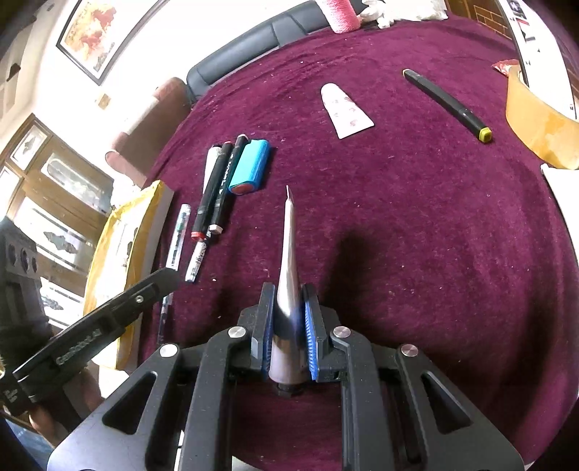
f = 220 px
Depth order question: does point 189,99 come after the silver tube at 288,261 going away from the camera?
yes
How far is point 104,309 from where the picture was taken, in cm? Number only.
8.5
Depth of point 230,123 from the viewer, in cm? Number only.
36.2
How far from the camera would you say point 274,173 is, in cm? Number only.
22.3
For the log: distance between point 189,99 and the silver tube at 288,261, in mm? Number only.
1930
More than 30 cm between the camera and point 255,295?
no
